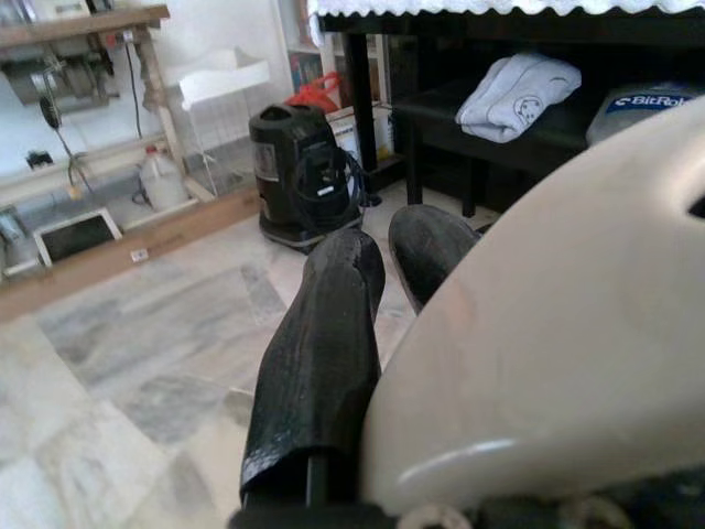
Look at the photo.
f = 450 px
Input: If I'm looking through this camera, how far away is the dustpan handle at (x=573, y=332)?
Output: 70mm.
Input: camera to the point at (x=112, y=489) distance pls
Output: 828mm.
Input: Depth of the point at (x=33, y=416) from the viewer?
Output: 986mm.
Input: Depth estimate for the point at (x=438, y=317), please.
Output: 97mm.
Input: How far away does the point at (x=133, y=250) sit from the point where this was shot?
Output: 1425mm.
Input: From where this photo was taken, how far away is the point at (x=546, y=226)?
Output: 85mm.
